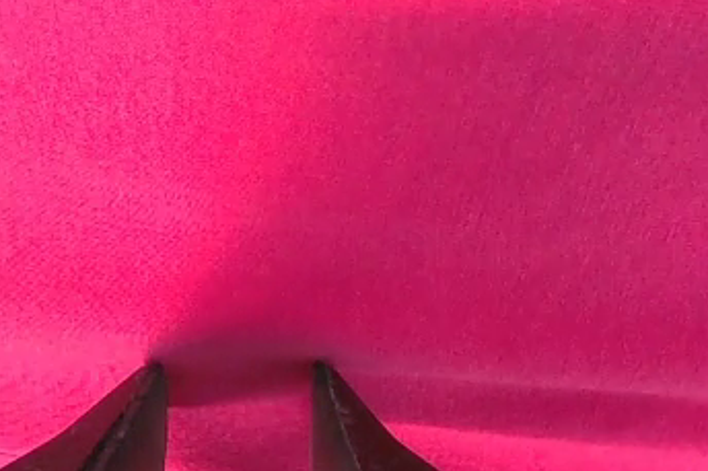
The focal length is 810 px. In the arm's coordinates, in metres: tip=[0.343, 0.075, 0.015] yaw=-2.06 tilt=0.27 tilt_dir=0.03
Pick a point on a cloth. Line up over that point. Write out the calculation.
Cloth: at (248, 66)
Spot straight below the gripper: (236, 378)
Offset right in the picture ≈ 0.004 m
Offset up in the picture ≈ 0.061 m
Picture right, in the arm's axes = (cos(yaw), sin(yaw)) = (cos(-2.06), sin(-2.06)) = (-0.470, -0.883)
Picture up, in the arm's axes = (-sin(yaw), cos(yaw)) = (0.883, -0.470)
Move = offset right × picture right + offset up × picture up = 0.004 × (-0.470, -0.883) + 0.061 × (0.883, -0.470) = (0.052, -0.032) m
Target = tip + move = (0.343, 0.075) + (0.052, -0.032) = (0.395, 0.043) m
Length of the move = √(0.052² + (-0.032)²) = 0.061 m
Lined up before moving (within 0.02 m)? 0.061 ≥ 0.02, so no
